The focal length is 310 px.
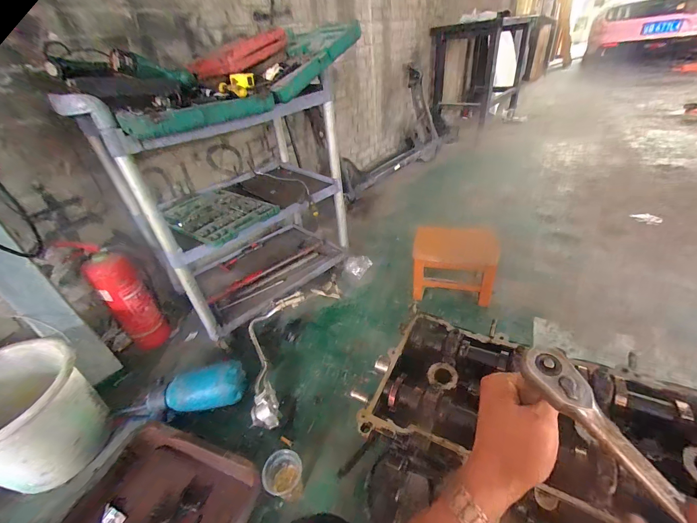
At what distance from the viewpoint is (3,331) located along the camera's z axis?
793 mm

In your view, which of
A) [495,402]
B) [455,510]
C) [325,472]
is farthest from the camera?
[325,472]

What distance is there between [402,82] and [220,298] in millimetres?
2228

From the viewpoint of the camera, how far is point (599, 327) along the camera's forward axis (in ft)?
3.536

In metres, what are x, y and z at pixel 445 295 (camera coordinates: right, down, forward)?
(0.404, 0.142, 1.277)

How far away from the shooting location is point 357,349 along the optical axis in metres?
1.133

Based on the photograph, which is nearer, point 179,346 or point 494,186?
point 179,346

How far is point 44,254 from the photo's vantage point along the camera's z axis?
833 mm

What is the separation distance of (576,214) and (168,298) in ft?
6.852

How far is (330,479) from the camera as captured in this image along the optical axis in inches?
31.05

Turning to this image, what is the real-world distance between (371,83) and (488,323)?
1.807m

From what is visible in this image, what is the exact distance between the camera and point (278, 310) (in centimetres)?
119.2

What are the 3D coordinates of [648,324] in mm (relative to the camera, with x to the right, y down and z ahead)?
(1076, 228, 1099)

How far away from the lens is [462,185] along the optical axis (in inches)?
90.95

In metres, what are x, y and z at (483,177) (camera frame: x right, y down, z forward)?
(1.059, -0.660, 2.416)

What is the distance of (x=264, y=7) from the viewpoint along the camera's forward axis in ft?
4.561

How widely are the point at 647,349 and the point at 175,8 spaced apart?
6.819 ft

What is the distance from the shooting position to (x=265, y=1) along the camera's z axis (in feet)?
4.547

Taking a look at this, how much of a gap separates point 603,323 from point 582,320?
68mm

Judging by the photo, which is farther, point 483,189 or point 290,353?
point 483,189

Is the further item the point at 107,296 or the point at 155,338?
the point at 155,338

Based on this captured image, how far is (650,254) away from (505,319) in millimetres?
771

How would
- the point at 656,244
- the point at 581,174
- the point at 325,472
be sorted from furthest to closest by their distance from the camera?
the point at 581,174 > the point at 656,244 > the point at 325,472
